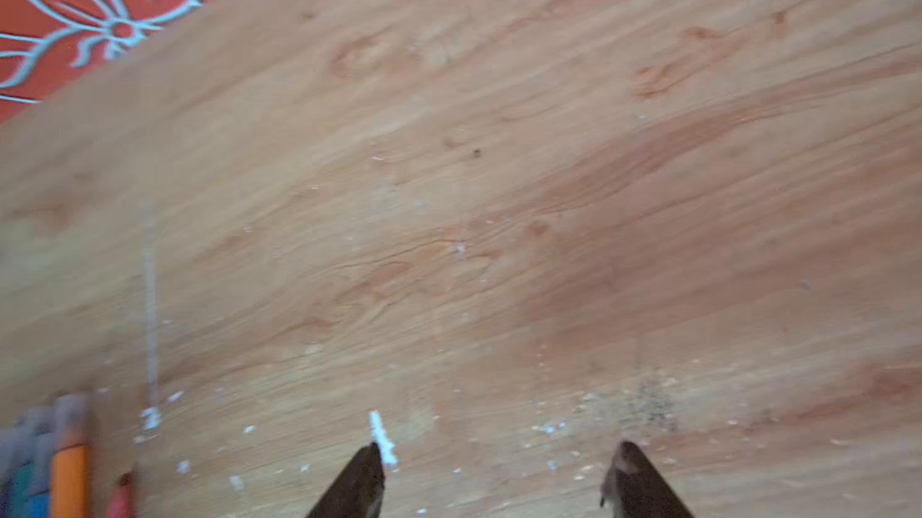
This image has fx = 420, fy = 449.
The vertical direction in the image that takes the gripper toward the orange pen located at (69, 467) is down.
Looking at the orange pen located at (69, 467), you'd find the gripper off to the right in this shot.
